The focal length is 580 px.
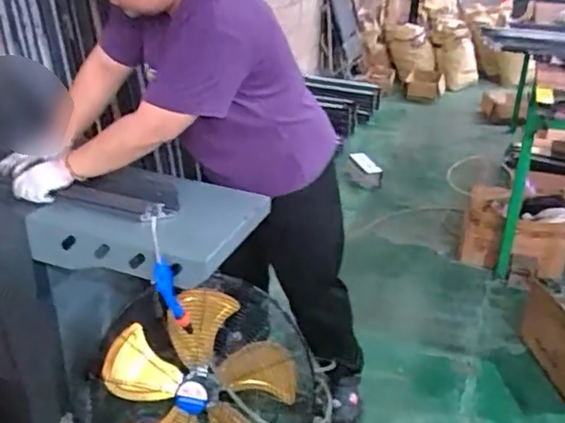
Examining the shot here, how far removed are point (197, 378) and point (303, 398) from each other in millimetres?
274

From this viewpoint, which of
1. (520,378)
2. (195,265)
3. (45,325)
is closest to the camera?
(195,265)

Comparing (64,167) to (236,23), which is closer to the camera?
(236,23)

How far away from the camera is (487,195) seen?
2.422 metres

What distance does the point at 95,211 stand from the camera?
1.155m

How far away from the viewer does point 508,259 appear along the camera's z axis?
2.267 m

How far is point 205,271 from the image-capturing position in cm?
107.4

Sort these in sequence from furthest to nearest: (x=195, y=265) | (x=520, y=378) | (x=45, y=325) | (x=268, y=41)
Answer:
(x=520, y=378)
(x=45, y=325)
(x=268, y=41)
(x=195, y=265)

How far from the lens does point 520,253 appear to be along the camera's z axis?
227.9 centimetres

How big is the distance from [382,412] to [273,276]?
23.06 inches

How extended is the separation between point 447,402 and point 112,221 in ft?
3.935

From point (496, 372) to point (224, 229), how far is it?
1199mm

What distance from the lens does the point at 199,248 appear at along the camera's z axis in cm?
109.4

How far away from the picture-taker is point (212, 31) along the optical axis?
1085 mm

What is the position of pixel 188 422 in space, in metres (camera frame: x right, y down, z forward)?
(-0.212, 0.476, 1.367)

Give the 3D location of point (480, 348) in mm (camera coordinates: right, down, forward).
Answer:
(685, 472, 2033)

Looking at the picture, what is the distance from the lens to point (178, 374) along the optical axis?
54.16 inches

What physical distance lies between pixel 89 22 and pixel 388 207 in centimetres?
173.1

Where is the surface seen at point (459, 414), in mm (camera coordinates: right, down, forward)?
(521, 596, 1751)

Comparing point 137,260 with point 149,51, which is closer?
point 137,260

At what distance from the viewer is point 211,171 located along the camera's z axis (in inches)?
51.67

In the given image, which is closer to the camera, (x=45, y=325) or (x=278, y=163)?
(x=278, y=163)

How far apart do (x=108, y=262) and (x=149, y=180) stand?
0.225 metres
